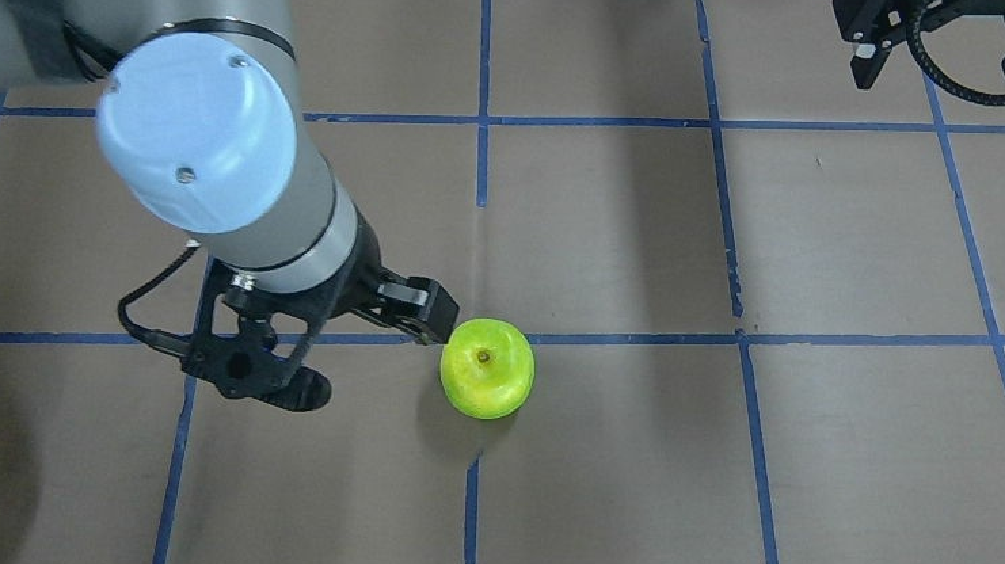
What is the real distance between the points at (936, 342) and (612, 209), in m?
0.33
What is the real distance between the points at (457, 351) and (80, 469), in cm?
32.6
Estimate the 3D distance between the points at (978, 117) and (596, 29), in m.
0.42
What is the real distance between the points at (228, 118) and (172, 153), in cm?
2.6
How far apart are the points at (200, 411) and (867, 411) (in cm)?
58.1
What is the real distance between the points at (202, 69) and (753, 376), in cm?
59.2
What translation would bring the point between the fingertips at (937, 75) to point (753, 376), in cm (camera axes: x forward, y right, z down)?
29.3, -4.7, 23.2
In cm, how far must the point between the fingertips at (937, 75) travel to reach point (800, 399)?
37.9
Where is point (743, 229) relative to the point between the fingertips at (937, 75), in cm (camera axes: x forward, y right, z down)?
36.5, -4.1, 10.3
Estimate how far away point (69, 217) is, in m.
0.90
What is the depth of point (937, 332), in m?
0.88
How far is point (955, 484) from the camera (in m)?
0.81
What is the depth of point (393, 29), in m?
1.03
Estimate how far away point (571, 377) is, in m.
0.84
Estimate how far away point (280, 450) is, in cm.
79.7
